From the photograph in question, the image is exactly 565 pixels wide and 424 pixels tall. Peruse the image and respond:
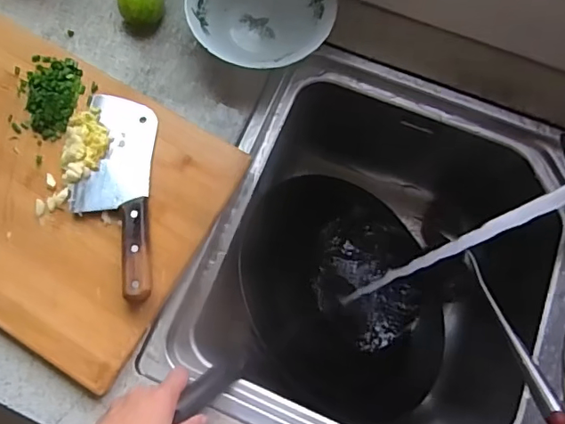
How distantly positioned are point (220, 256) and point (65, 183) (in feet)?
0.613

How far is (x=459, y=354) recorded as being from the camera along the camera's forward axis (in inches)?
29.32

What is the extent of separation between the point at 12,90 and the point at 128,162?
17.1 centimetres

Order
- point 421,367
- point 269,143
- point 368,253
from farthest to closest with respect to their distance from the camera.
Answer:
point 368,253, point 421,367, point 269,143

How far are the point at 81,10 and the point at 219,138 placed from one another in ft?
0.840

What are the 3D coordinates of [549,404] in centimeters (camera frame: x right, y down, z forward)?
(22.9, 16.5, 48.2)

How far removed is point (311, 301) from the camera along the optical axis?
0.742 metres

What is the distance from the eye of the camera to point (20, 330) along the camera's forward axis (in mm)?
510

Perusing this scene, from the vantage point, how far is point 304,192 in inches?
30.42

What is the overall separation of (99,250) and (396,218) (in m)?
0.442

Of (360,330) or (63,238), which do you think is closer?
(63,238)

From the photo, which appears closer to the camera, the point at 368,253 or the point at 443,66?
the point at 443,66

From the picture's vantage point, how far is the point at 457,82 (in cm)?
61.6

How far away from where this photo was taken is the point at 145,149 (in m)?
0.555

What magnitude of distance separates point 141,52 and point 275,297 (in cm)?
37.9

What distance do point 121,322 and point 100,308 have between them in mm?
27

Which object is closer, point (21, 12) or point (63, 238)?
point (63, 238)

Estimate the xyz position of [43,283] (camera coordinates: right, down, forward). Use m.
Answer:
(-0.249, 0.074, 0.520)

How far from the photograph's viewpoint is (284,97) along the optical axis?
62.6cm

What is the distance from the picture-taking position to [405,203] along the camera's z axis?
0.806 metres

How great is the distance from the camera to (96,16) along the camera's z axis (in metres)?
0.617

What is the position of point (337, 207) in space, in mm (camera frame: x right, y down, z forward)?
(80, -7, 778)

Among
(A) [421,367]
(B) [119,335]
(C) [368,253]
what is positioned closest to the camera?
(B) [119,335]
